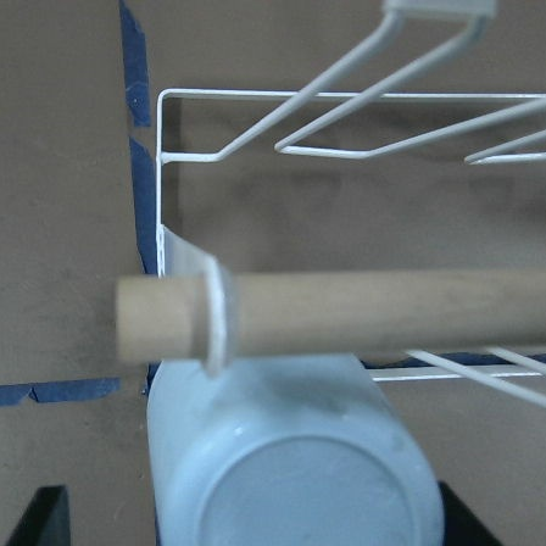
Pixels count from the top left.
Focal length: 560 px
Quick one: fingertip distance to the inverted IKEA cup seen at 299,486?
0.062 m.

